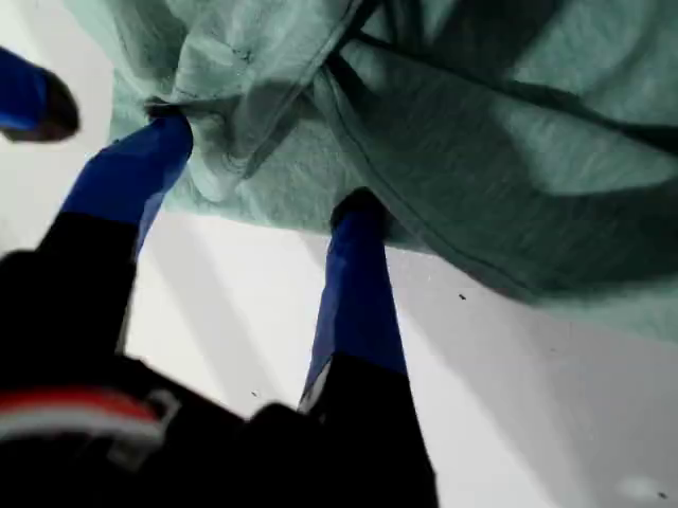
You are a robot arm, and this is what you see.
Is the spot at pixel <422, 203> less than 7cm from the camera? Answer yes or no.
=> No.
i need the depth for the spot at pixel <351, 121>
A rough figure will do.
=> 6in.
